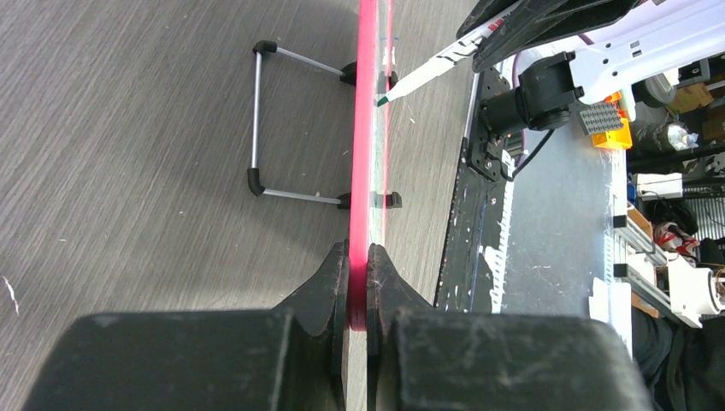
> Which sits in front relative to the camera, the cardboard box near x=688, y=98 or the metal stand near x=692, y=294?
metal stand
